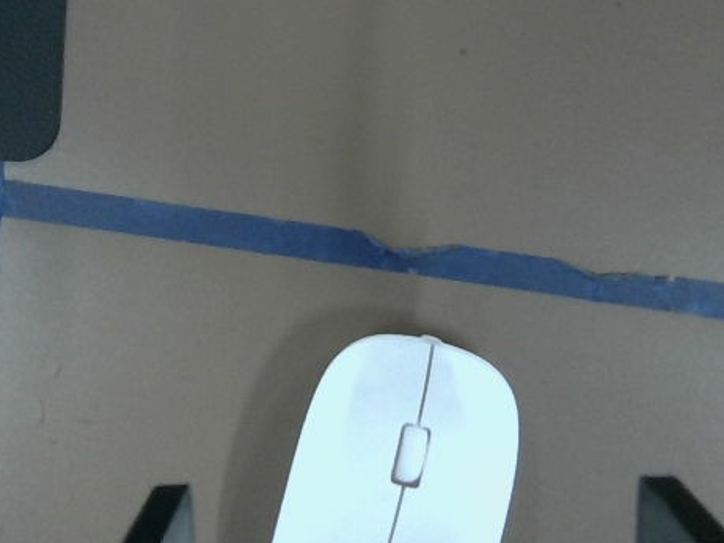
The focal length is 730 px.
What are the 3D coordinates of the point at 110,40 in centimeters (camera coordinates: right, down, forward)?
(-6.5, -6.0, 18.6)

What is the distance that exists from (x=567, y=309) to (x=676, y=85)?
6.5 cm

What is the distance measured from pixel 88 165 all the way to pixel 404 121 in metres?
0.085

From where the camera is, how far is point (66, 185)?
19.5 centimetres

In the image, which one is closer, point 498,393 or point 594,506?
point 498,393

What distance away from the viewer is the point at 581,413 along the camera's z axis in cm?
20.8

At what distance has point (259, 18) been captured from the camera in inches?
7.27

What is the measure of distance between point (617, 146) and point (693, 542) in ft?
0.342

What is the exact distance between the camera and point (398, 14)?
18.4 centimetres

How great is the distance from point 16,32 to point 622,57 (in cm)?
15.7

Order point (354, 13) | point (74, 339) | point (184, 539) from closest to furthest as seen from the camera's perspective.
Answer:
1. point (184, 539)
2. point (354, 13)
3. point (74, 339)

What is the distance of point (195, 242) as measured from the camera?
19.8cm

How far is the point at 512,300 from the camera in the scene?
0.660 ft

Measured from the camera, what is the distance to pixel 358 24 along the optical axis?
18.5cm

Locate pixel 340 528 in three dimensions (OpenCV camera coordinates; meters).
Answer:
(-0.006, 0.066, 0.191)

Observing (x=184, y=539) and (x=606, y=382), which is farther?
(x=606, y=382)

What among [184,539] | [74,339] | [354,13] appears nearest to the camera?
[184,539]

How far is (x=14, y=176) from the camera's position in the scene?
19.4 cm

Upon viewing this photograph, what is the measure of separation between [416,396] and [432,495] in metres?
0.025

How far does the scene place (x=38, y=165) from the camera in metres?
0.193

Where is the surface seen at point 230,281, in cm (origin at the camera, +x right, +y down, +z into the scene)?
(-3.6, 0.3, 20.0)

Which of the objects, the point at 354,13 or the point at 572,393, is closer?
the point at 354,13

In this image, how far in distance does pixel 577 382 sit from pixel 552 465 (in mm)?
26
